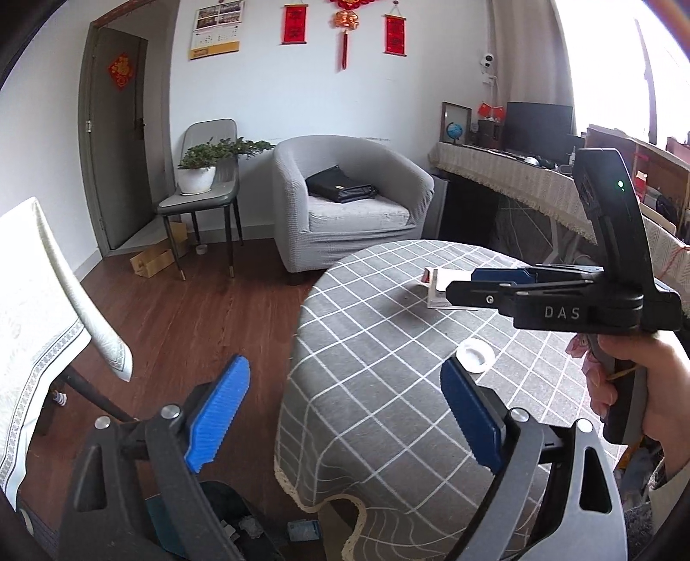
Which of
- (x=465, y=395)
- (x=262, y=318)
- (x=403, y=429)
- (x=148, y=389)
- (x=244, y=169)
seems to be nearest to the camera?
(x=465, y=395)

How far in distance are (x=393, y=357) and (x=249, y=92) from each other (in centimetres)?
164.6

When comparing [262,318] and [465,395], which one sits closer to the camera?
[465,395]

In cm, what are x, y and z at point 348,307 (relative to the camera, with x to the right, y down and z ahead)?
(0.6, 2.5, 31.2)

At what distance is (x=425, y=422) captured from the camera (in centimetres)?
18.9

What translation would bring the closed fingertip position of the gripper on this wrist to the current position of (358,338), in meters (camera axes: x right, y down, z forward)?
(0.016, 0.019, 0.139)

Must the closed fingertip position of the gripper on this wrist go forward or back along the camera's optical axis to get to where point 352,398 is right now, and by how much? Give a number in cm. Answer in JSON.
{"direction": "forward", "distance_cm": 7.9}

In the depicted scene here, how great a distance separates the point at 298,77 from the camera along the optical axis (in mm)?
1191

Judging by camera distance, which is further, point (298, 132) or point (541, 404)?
point (298, 132)

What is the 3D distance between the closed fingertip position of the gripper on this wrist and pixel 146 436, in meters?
0.098

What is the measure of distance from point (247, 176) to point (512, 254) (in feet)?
5.820

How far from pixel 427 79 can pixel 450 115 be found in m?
0.301

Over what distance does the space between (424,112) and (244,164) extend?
1.205m

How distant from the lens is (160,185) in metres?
2.087

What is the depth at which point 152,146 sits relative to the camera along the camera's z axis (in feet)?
6.014

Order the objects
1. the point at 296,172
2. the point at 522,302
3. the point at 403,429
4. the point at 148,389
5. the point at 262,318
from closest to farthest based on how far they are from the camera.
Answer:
the point at 522,302
the point at 403,429
the point at 148,389
the point at 296,172
the point at 262,318

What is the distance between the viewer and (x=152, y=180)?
2.028m

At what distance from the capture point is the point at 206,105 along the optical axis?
1167mm

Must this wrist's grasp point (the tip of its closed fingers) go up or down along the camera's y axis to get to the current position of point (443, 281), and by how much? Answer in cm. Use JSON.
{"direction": "up", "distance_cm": 4.0}

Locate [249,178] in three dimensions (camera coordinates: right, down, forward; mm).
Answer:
(-574, -661, 1464)

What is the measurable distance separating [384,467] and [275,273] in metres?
1.270

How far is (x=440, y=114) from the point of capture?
1430 mm

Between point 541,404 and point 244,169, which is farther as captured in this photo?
point 244,169

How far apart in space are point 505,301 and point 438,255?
32.0 cm

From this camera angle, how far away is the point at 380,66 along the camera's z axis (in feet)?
3.979

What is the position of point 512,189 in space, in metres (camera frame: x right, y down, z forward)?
(0.776, -0.445, 0.980)

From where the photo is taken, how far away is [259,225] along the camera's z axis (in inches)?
64.74
